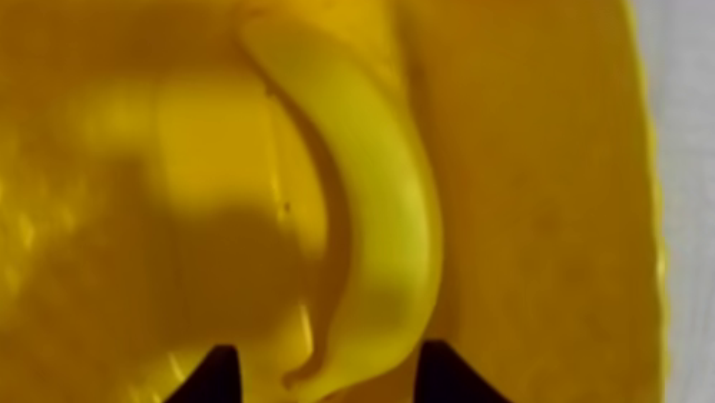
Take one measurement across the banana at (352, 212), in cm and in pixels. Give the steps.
Actual size ≈ 14.4 cm
Edge pixels: (326, 33), (377, 375)
Apparent size = √((377 − 326)² + (375 − 33)²) = 346 px
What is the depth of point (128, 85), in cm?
20.7
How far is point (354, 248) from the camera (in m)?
0.22
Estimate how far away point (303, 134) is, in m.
0.22
